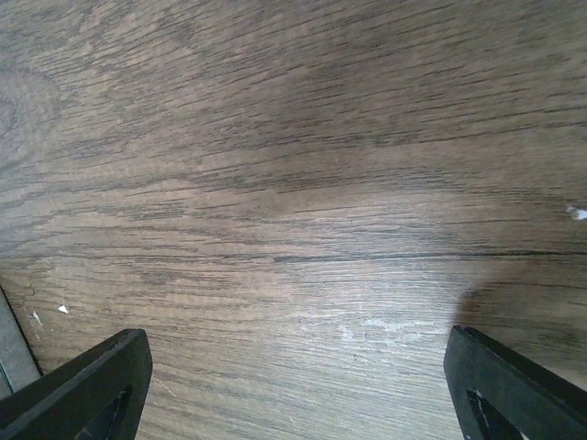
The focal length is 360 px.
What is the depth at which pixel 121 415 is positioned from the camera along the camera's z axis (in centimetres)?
8.2

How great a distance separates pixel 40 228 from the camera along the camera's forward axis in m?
0.184

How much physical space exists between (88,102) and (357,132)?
10.7 cm

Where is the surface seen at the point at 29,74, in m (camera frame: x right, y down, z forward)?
(-0.109, -0.060, 0.147)

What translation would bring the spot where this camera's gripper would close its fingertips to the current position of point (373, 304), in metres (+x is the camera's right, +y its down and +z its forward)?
(0.023, -0.009, 0.013)

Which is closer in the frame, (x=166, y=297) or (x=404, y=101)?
(x=404, y=101)

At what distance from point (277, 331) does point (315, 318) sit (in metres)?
0.018

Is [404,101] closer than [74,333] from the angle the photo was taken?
Yes

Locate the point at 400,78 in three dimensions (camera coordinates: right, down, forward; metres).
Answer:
(0.026, -0.034, 0.085)

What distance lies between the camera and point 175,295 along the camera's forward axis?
5.94 inches

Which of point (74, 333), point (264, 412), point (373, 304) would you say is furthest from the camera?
point (74, 333)

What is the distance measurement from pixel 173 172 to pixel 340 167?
0.063 metres

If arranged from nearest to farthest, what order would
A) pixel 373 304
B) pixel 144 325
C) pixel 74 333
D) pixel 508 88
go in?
pixel 508 88 → pixel 373 304 → pixel 144 325 → pixel 74 333

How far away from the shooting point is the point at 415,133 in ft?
0.286

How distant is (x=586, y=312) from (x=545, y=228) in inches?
0.88

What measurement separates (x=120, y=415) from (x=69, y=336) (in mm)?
160

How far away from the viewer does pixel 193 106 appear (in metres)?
0.115

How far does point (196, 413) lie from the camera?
17.4cm

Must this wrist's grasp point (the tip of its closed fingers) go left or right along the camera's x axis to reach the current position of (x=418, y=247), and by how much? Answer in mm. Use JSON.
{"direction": "right", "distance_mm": 33}

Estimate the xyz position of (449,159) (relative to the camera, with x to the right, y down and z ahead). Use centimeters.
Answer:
(3.8, -1.4, 8.6)

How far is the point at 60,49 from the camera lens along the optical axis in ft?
0.439

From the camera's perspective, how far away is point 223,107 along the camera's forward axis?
11.0cm

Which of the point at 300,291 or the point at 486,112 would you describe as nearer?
the point at 486,112

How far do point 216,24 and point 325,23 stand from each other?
3.3cm

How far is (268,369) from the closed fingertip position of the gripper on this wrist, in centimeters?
5.2

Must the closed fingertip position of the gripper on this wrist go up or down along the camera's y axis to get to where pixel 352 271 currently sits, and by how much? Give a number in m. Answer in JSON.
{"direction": "up", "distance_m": 0.019}

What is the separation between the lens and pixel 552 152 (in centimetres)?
7.6
